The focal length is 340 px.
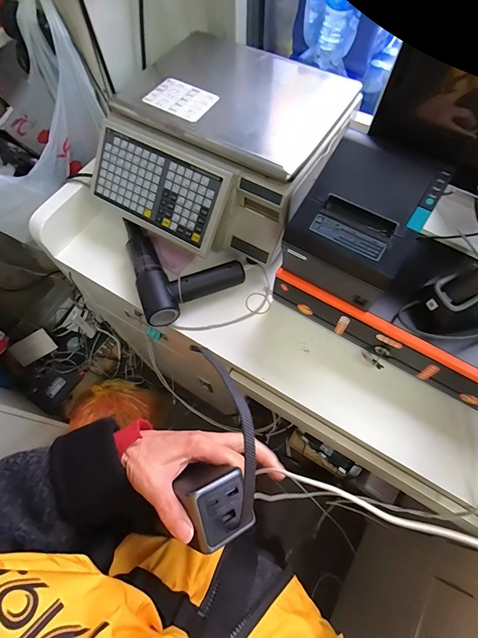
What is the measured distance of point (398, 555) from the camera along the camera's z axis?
79.6cm

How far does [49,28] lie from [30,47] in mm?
50

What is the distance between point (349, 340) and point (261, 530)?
865 mm

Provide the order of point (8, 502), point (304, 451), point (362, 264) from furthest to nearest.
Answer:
point (304, 451), point (362, 264), point (8, 502)

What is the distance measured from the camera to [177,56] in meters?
0.630

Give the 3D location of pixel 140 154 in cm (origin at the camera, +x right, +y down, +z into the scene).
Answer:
(-16.6, -27.6, 56.8)

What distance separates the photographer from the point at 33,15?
0.514 m

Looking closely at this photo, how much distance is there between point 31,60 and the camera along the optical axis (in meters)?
0.563

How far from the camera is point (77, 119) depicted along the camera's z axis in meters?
0.621

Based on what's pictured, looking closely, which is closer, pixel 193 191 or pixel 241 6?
pixel 193 191

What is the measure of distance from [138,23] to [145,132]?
235mm

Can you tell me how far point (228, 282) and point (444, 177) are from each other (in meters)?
0.350

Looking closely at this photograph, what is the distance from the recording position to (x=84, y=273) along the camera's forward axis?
28.42 inches

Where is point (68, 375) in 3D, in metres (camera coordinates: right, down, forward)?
(-0.584, 0.194, 1.162)

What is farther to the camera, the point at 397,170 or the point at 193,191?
the point at 193,191

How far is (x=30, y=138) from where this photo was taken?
2.158 ft

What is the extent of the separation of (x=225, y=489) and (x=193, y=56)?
733mm

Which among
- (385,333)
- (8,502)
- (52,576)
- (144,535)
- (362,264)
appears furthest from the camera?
(385,333)

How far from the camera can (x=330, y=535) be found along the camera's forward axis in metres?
1.137

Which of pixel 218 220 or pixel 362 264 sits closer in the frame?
pixel 362 264

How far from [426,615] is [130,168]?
0.967 m

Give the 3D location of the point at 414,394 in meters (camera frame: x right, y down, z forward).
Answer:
(0.285, 0.123, 0.549)

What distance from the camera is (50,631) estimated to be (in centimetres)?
17.5
